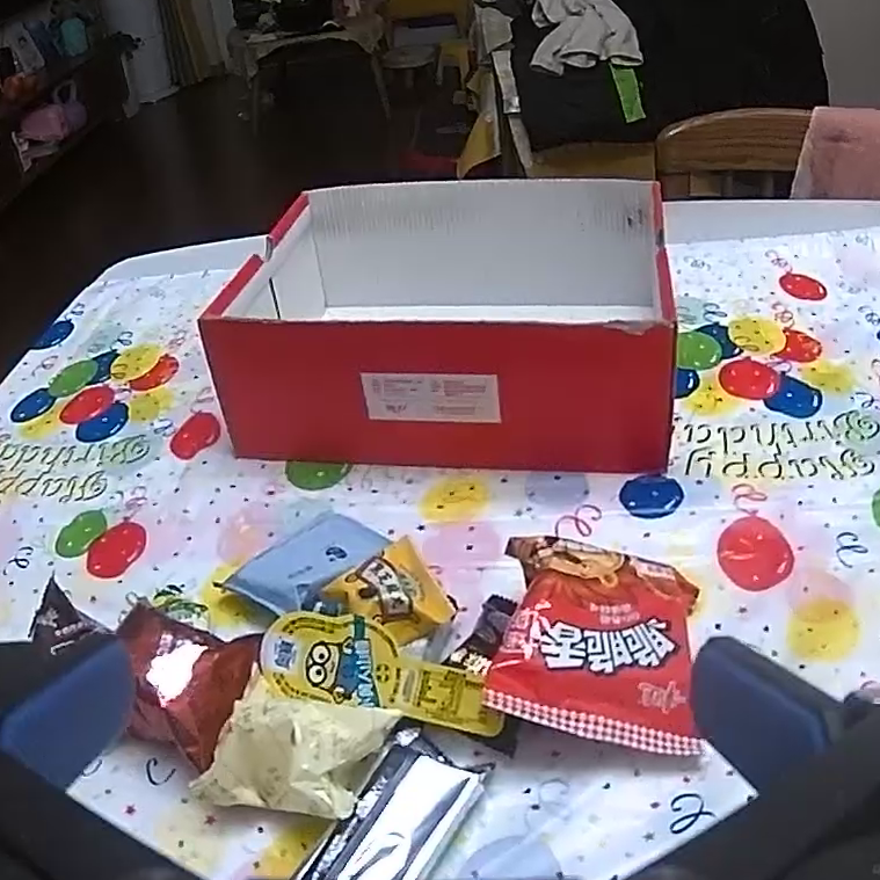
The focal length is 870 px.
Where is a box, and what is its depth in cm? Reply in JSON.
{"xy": [445, 328], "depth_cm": 46.9}
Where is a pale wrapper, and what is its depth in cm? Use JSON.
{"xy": [284, 753], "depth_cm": 34.0}
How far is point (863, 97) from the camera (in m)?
2.068
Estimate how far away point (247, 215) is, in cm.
284.9
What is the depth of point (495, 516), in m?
0.495
